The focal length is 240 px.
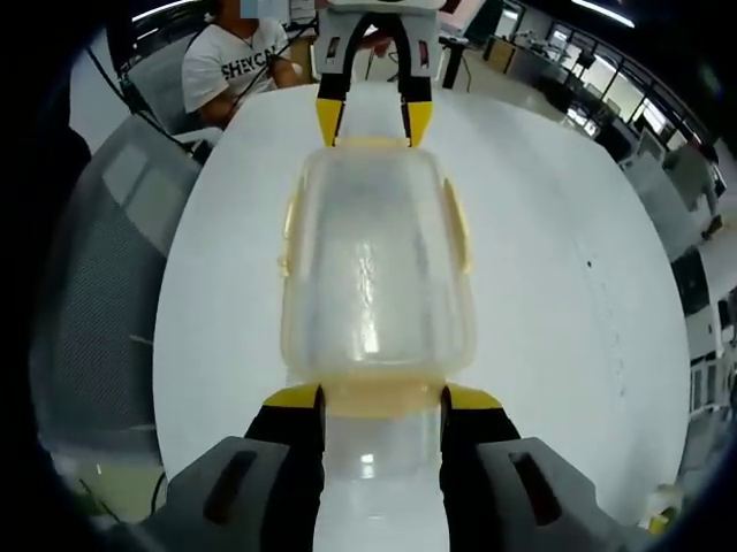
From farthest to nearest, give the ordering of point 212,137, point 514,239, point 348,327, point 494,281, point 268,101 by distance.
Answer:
point 212,137 > point 268,101 > point 514,239 > point 494,281 > point 348,327

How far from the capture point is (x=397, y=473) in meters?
0.164

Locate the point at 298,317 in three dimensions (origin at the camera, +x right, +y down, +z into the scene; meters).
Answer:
(-0.059, 0.029, 0.177)

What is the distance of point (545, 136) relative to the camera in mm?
426

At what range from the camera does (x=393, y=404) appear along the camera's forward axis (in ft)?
0.385

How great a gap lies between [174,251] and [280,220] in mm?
156

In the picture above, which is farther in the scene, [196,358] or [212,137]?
[212,137]

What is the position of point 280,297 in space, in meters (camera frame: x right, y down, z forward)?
(-0.093, 0.017, 0.222)

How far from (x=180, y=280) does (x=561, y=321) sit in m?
0.457

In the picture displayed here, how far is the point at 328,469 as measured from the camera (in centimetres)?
16.2

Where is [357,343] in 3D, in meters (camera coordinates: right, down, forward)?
(-0.014, 0.045, 0.171)

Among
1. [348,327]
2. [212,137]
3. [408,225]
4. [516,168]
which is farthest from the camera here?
[212,137]

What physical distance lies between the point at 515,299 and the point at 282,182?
1.029 feet

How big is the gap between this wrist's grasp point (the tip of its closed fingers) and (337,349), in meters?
0.056

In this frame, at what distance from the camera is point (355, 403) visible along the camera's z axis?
0.117 metres

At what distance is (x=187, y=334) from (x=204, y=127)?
657mm

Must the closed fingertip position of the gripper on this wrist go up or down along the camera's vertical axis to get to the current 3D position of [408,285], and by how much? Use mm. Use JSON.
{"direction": "up", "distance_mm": 51}

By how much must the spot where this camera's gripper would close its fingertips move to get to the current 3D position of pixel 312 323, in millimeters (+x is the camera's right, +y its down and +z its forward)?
(-59, -23, 47)

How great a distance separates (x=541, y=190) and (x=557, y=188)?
6.0cm

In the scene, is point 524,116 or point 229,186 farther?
point 524,116

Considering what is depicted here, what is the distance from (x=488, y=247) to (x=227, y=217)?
0.318 m

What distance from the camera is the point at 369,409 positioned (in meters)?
0.117

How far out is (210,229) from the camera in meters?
0.247

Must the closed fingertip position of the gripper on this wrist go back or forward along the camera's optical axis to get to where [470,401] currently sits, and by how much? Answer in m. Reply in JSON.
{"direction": "back", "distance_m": 0.042}

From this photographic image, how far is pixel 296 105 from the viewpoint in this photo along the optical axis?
0.373m

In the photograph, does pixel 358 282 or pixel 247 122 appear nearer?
pixel 358 282

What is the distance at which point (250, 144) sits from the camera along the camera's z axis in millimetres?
316
